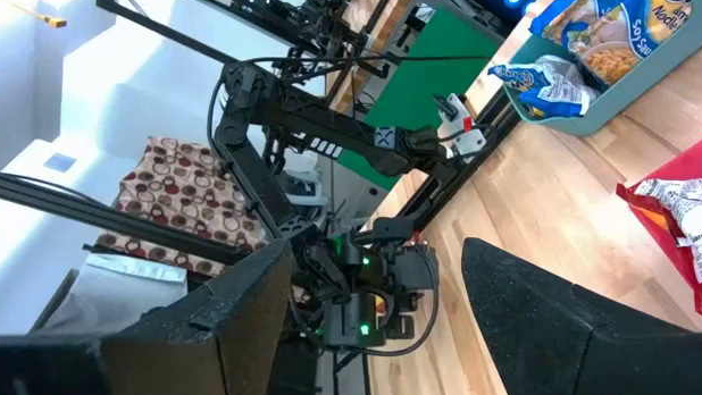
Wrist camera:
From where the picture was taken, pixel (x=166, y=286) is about 2.45m away.
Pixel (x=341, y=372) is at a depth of 2.67m.
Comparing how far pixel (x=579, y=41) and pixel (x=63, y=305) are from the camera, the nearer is pixel (x=579, y=41).
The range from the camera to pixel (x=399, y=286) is 0.52m.
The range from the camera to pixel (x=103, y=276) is 2.31m.
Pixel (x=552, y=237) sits 0.45m from the camera.
